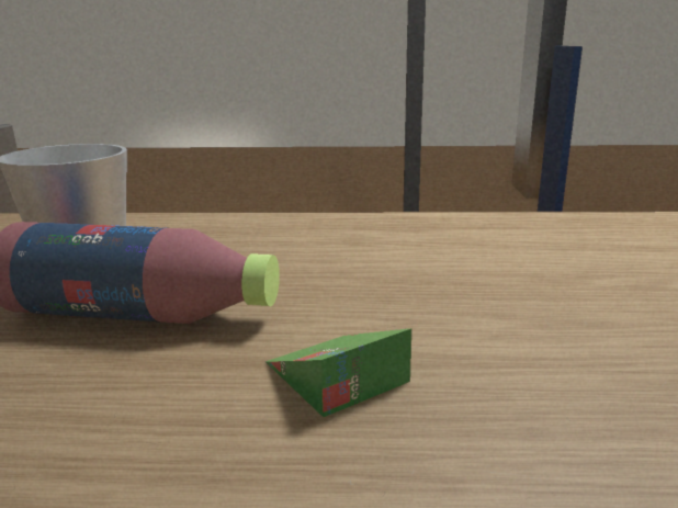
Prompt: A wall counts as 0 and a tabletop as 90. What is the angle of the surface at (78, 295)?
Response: About 8 deg

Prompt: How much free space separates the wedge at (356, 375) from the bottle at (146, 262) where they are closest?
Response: About 3.3cm

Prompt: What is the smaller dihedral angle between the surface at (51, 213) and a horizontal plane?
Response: About 82 deg

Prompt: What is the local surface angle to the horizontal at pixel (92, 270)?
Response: About 66 deg

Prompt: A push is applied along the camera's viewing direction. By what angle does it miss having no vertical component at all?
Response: About 20 deg

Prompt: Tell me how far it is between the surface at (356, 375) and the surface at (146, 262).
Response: About 13.8cm

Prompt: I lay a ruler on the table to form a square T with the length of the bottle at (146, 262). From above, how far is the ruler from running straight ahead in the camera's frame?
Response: About 10 deg

